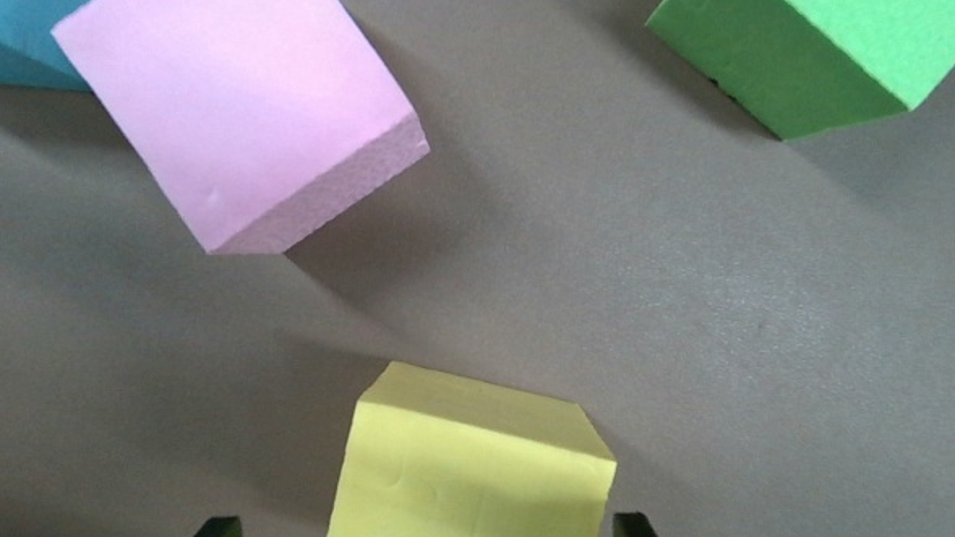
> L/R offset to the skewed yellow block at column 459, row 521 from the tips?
Just about 0.8 centimetres right.
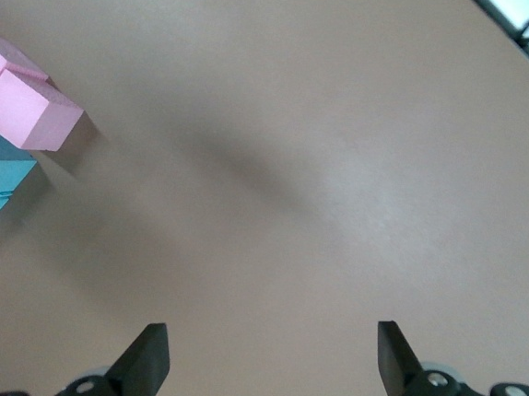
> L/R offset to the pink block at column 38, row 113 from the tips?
Just about 26.0 centimetres left.
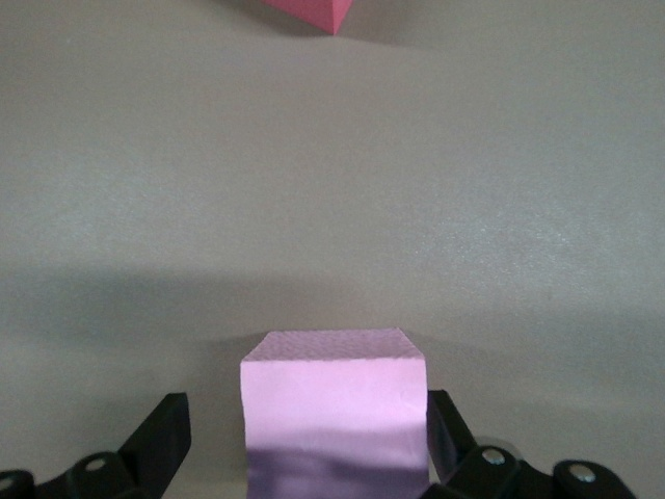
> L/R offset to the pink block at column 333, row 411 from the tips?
Just about 1.0 centimetres right.
